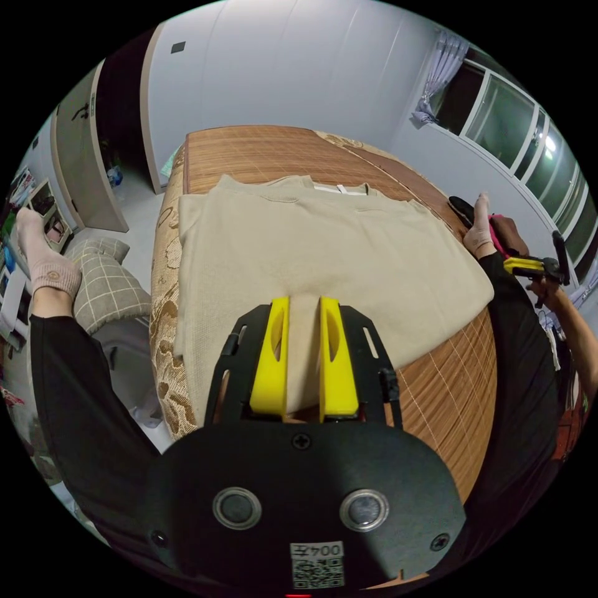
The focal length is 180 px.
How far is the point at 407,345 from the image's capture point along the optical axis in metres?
0.18

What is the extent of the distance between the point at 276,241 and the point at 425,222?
43.3 cm

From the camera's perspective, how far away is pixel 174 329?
16.7 centimetres

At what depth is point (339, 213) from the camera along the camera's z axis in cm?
28.0

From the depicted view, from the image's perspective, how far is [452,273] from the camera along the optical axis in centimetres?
27.6

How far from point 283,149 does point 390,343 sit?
2.400ft

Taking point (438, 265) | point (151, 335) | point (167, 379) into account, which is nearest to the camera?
point (167, 379)

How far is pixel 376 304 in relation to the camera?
193mm

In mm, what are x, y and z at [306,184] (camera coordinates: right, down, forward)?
(11, -269, 342)

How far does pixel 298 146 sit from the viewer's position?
57.7 centimetres

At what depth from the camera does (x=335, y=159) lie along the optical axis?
553mm

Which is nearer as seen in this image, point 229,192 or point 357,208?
point 229,192

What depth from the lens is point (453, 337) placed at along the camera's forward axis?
0.24 metres

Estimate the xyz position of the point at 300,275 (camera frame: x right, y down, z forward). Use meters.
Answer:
(-0.001, -0.031, 0.184)

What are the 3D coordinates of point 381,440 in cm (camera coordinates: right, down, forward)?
(2.7, 4.5, 4.4)

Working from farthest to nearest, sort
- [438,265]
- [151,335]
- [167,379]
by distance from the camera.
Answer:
[438,265] → [151,335] → [167,379]

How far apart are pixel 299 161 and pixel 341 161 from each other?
0.22 metres

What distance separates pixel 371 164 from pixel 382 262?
76.3cm

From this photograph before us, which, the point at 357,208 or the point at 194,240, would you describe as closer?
the point at 194,240

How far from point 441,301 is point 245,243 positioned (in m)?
0.30

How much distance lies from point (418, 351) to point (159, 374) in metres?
0.32

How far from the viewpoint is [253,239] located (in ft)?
0.65

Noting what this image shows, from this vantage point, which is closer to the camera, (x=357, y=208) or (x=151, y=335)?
(x=151, y=335)
